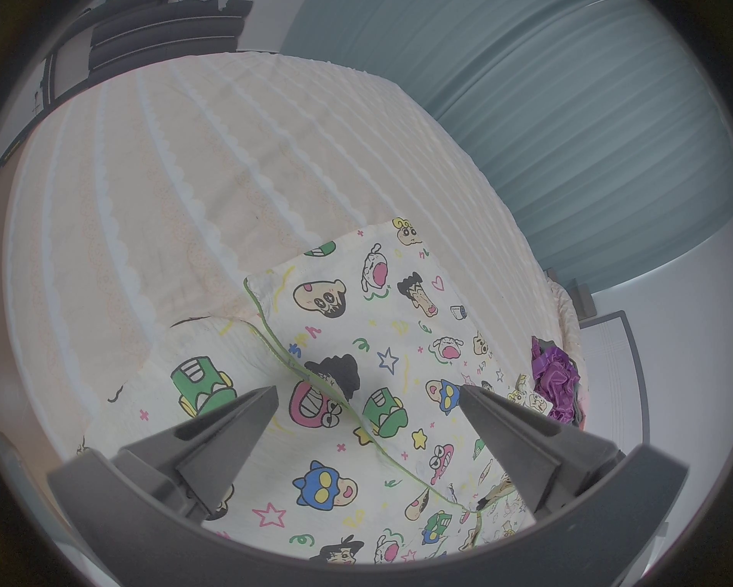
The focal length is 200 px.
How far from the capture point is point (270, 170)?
195 millimetres

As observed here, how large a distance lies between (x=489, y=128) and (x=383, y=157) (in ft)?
3.872

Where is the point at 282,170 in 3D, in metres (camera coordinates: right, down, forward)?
(-0.099, -0.145, 0.204)

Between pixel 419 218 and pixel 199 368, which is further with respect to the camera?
pixel 419 218

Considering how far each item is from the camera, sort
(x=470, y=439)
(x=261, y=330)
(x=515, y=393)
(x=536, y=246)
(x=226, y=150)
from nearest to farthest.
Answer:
(x=261, y=330) → (x=226, y=150) → (x=470, y=439) → (x=515, y=393) → (x=536, y=246)

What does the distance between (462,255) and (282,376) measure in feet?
1.197

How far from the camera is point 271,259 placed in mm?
167

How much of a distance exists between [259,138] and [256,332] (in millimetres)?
244

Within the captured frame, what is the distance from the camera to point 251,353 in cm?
13.1

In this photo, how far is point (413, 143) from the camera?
0.464m

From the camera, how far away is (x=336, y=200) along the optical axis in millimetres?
233

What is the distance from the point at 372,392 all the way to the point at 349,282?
10.9 centimetres

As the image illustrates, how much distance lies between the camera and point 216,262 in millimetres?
139

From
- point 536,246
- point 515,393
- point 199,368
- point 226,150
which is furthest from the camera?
point 536,246

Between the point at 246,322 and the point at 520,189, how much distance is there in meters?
1.560

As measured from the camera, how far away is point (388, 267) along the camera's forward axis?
23.7cm

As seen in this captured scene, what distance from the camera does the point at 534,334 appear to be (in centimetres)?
50.8

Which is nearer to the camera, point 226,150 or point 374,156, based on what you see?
point 226,150

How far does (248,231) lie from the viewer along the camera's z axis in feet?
0.533

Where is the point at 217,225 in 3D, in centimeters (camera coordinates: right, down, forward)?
(-13.1, -6.0, 14.7)

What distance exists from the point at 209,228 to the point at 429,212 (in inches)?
13.45

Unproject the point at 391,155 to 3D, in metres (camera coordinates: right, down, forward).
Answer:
(0.051, -0.283, 0.360)

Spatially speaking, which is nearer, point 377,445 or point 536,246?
point 377,445
